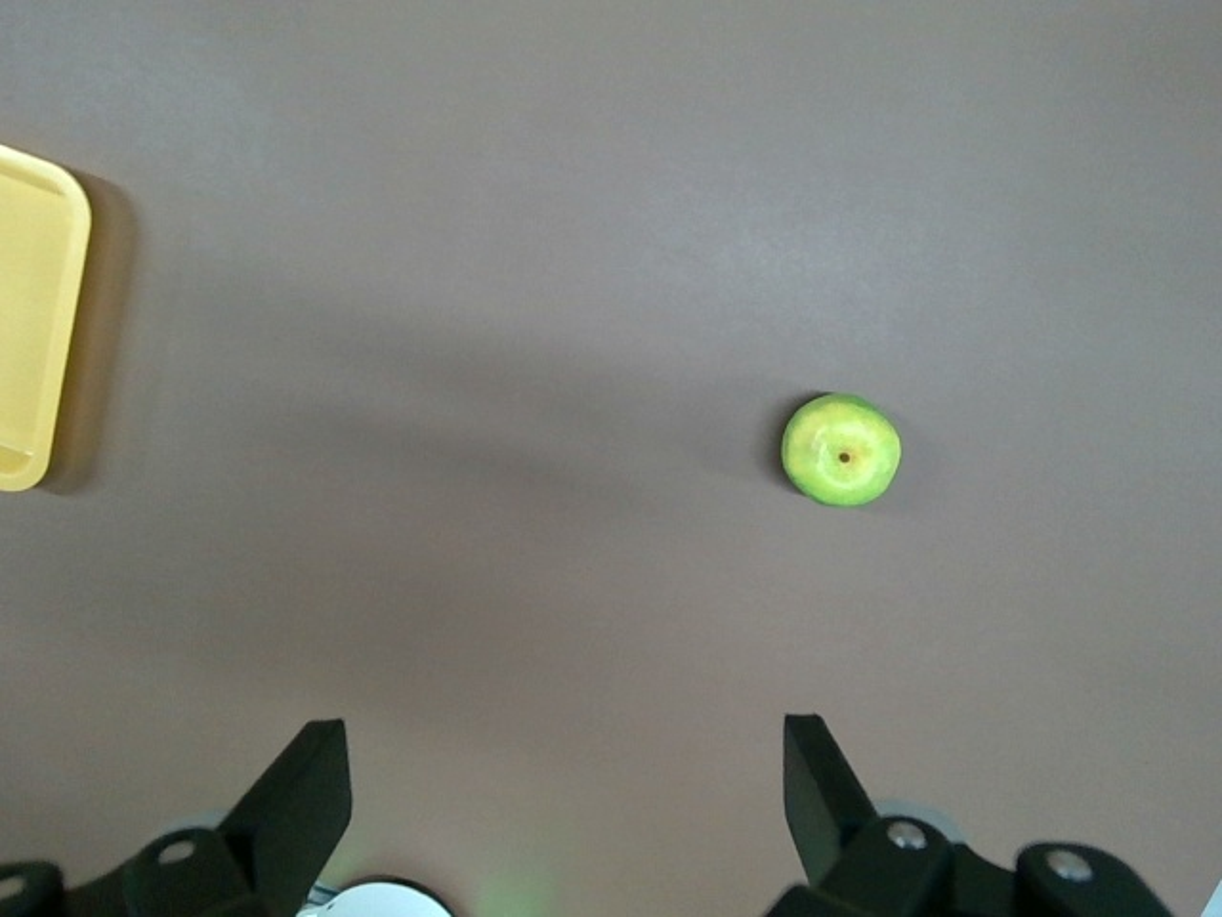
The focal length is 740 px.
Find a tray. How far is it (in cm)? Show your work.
Position in the image: (44, 205)
Edge pixels: (45, 163), (45, 472)
Size in pixels = 472 - 163 = 309 px
Actual size ≈ 23.8 cm
Depth = focal length · actual size / size in pixels = 740 · 23.8 / 309 = 57.0 cm
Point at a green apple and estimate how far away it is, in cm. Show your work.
Position in the image: (842, 444)
Edge pixels: (799, 409), (881, 492)
Size in pixels = √((881 - 799)² + (492 - 409)²) = 117 px
Actual size ≈ 8.1 cm
Depth = focal length · actual size / size in pixels = 740 · 8.1 / 117 = 51.2 cm
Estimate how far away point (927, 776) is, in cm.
63.1
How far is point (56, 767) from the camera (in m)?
0.688
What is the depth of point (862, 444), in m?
0.509
